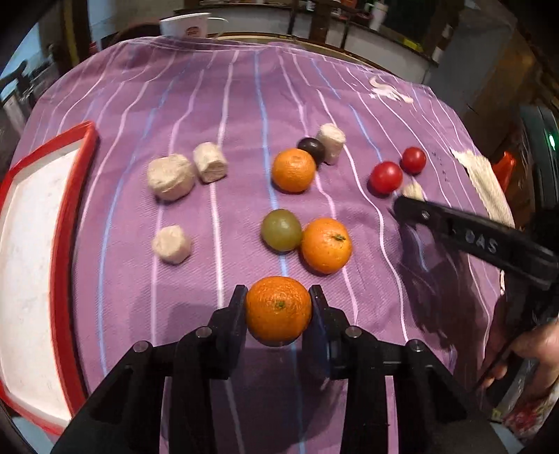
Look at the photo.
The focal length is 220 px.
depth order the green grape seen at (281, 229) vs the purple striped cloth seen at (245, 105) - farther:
The purple striped cloth.
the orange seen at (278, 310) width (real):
3 cm.
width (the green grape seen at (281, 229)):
3 cm.
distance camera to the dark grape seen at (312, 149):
17 cm.
